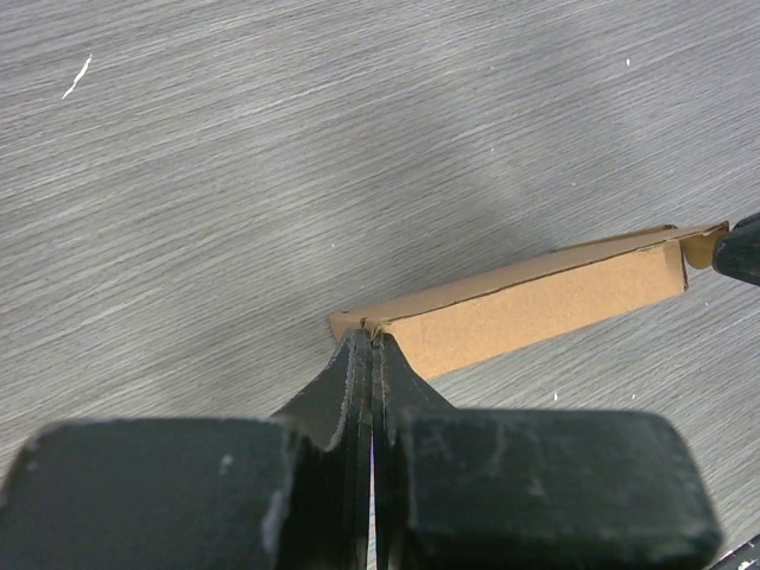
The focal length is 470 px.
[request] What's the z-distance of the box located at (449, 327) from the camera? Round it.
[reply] approximately 0.16 m
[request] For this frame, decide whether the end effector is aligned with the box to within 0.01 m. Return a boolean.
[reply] false
